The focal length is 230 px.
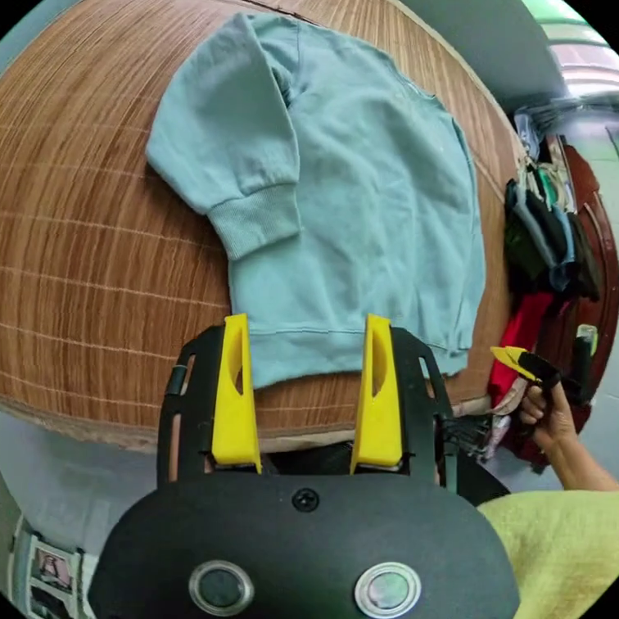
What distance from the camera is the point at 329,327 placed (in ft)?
1.086

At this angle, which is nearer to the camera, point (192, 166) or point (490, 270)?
point (192, 166)

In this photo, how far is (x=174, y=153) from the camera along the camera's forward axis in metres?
0.204

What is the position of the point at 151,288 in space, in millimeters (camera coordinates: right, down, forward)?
(-183, -26, 230)

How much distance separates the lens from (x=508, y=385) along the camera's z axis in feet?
2.406

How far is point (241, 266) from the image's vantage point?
0.869ft

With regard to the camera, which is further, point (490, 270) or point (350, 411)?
point (490, 270)

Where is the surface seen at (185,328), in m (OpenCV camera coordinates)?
(-0.149, 0.022, 0.253)

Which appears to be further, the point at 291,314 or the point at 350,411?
the point at 350,411

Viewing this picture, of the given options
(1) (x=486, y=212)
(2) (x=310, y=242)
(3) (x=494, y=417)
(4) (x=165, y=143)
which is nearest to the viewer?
(4) (x=165, y=143)

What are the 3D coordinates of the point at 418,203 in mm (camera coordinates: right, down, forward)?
(216, -211, 403)

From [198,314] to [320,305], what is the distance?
0.532 feet

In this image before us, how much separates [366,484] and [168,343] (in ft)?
0.882

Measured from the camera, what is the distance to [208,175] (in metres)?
0.227

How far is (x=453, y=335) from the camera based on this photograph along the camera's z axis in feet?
1.626

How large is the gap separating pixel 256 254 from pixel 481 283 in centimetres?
62.1

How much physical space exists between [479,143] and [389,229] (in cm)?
68.2

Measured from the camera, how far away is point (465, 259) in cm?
50.3

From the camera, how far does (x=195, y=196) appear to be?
222mm

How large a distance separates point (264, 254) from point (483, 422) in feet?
4.859

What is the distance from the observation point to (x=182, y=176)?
214 millimetres

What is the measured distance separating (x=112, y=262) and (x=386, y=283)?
39.5 centimetres

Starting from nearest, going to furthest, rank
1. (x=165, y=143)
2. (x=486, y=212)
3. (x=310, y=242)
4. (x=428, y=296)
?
(x=165, y=143), (x=310, y=242), (x=428, y=296), (x=486, y=212)
